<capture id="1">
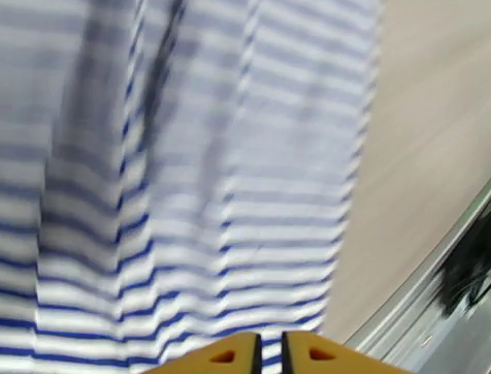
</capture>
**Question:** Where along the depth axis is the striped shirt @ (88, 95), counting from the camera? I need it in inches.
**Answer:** 4.4 inches

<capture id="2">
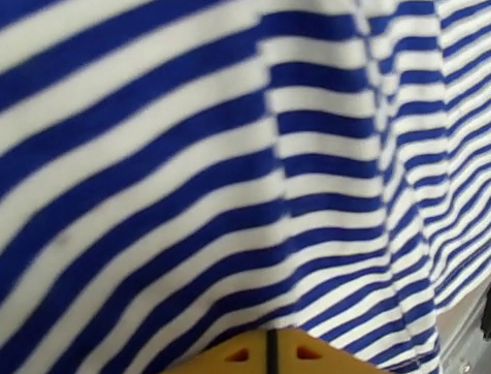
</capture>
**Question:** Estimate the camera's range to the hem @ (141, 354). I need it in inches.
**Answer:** 2.9 inches

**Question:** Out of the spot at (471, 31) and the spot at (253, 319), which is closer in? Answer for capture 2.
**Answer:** The spot at (253, 319)

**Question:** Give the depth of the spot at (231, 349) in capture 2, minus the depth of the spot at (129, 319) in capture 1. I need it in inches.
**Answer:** -2.3 inches

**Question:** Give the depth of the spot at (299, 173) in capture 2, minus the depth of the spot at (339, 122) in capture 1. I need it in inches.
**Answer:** -4.0 inches

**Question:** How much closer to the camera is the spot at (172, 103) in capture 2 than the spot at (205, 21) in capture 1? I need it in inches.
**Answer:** 2.6 inches

